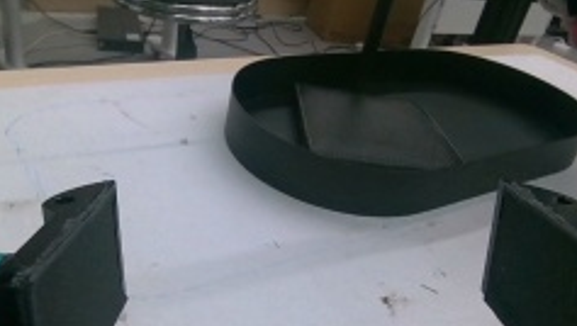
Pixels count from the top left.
- Depth comparison between the black oval tray at (405, 178) and the spot at pixel (191, 91): which is farther?
(A) the black oval tray at (405, 178)
(B) the spot at pixel (191, 91)
- B
- Tell me the distance from the camera to the spot at pixel (427, 64).
(A) 47.9 centimetres
(B) 23.6 centimetres
- A
- From this vantage point, how far off is the spot at pixel (139, 302)?
(A) 20.6 centimetres
(B) 194.2 centimetres
(C) 91.9 centimetres
(D) 43.5 centimetres
- A
- Give me the depth of the spot at pixel (376, 110).
(A) 55.5 centimetres
(B) 80.3 centimetres
(C) 26.5 centimetres
(D) 38.4 centimetres
- D
- Distance of the spot at pixel (293, 244) from the lens?
(A) 38.7 centimetres
(B) 87.4 centimetres
(C) 58.2 centimetres
(D) 25.8 centimetres
- D
